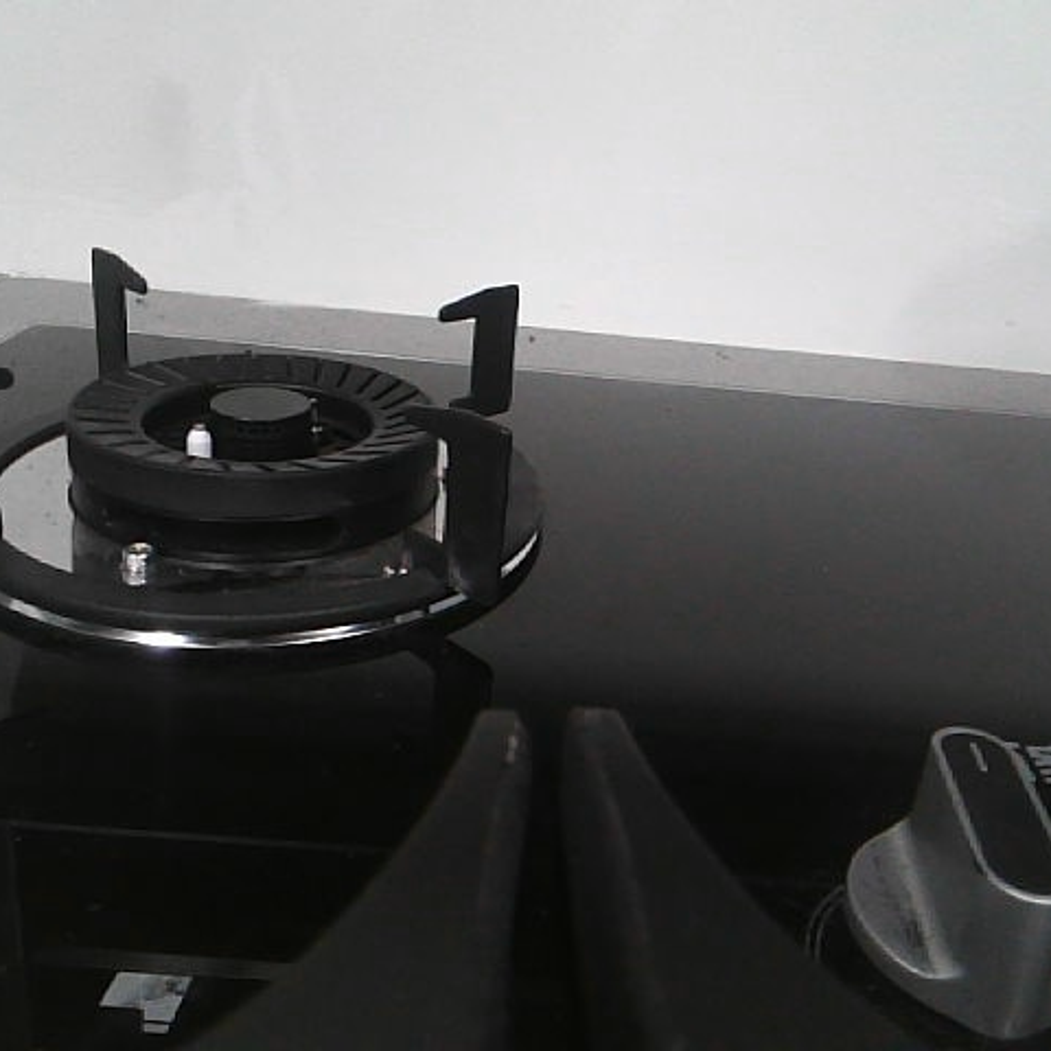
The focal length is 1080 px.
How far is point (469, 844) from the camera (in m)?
0.081
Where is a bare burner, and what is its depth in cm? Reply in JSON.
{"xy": [246, 469], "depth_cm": 28.8}
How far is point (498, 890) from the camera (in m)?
0.076
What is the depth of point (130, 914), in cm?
19.3
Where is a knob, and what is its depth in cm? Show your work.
Location: (977, 879)
Edge pixels: (922, 999), (1046, 811)
Size in pixels = sqrt((1046 - 922)^2 + (999 - 811)^2) = 225 px
Physical size: about 3.8 cm
Depth = focal length * physical size / size in pixels = 1080 * 3.8 / 225 = 18.2 cm
